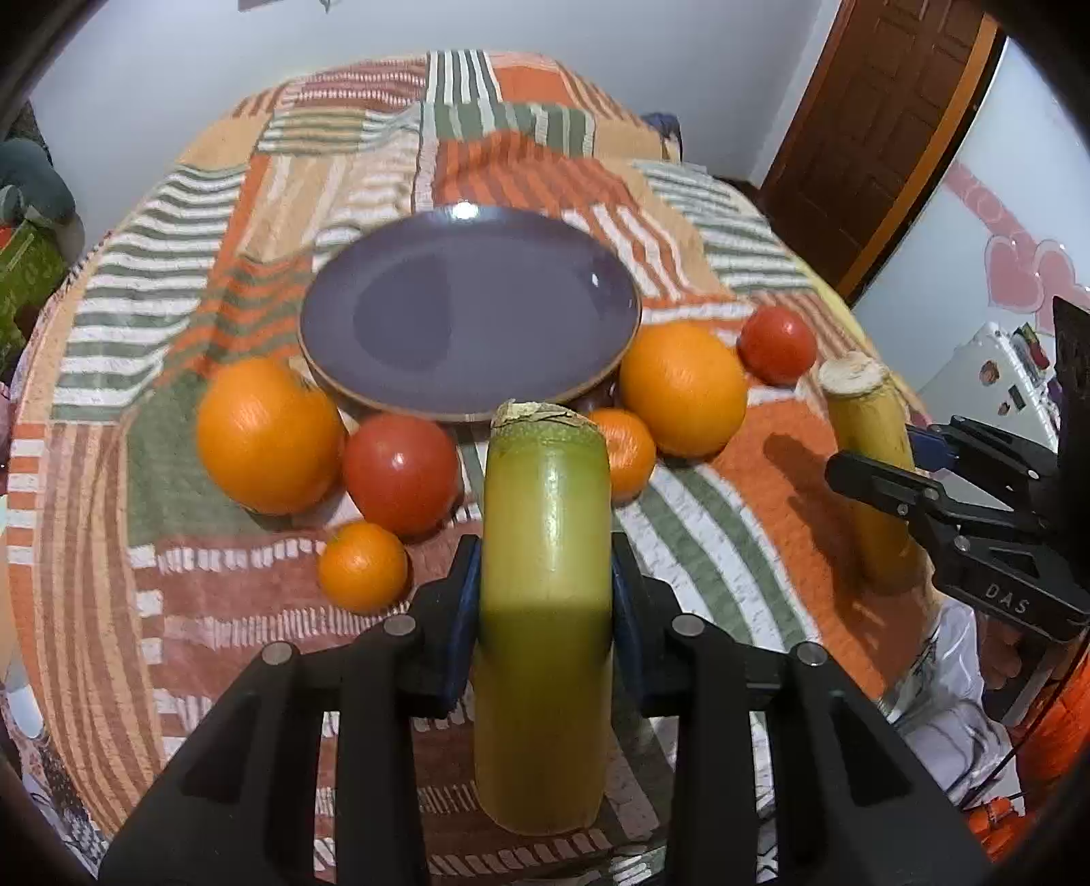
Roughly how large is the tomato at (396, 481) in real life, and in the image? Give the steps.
True span ~ 4.1 cm
Opposite edges: (376, 523), (426, 420)
Span in pixels = sqrt((426 - 376)**2 + (523 - 420)**2) = 114 px
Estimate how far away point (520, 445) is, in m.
0.10
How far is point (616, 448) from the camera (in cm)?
15.7
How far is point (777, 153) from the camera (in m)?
1.52
